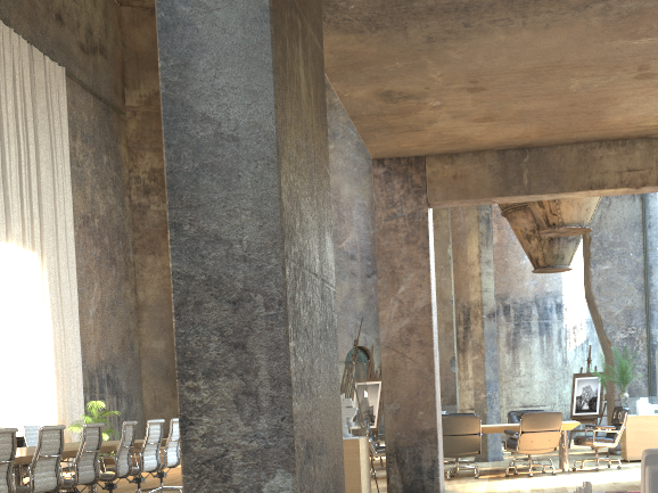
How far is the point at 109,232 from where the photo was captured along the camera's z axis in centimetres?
2515

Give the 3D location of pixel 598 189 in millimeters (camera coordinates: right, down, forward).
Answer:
(2980, -623, 11260)

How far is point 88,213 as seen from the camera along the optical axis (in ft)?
78.8

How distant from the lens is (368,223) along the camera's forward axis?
26458 millimetres

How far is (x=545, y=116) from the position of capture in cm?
1030

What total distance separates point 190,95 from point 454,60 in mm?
4985

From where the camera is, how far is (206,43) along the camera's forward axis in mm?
3994

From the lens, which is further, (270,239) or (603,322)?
(603,322)

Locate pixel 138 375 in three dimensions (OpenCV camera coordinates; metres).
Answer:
(-4.90, 3.30, 25.91)

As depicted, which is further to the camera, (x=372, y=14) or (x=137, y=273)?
(x=137, y=273)

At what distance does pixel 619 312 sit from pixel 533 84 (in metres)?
8.93

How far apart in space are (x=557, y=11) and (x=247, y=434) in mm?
4990

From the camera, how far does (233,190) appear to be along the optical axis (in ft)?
12.8

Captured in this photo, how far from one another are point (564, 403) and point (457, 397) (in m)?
7.13

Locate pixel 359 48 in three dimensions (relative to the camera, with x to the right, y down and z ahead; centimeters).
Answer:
(25, -151, 827)

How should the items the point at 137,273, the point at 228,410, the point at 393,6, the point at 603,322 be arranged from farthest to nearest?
the point at 137,273
the point at 603,322
the point at 393,6
the point at 228,410

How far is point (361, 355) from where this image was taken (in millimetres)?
25898

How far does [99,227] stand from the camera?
80.6 ft

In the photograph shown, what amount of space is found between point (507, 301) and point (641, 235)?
7354 mm

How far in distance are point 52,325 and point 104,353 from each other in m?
2.98

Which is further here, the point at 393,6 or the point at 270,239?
the point at 393,6

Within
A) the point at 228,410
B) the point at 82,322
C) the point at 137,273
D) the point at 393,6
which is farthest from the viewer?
the point at 137,273

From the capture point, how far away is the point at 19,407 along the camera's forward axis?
19201 millimetres
